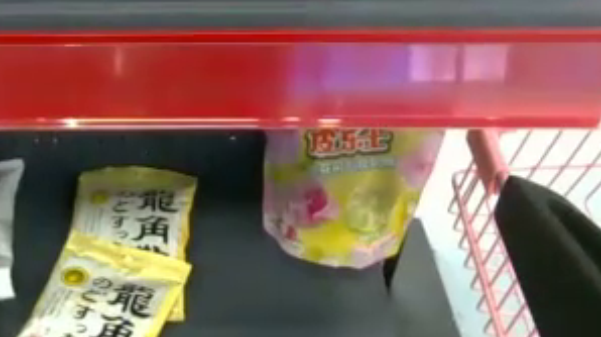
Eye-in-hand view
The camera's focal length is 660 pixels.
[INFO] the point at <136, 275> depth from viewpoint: 64.0 cm
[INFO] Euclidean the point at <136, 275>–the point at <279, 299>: 14.6 cm
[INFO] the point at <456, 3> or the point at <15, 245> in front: the point at <456, 3>
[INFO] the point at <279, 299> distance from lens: 66.5 cm
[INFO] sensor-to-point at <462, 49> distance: 27.6 cm
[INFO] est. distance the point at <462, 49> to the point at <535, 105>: 4.1 cm
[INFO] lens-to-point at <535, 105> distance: 29.1 cm
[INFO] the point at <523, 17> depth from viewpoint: 27.7 cm
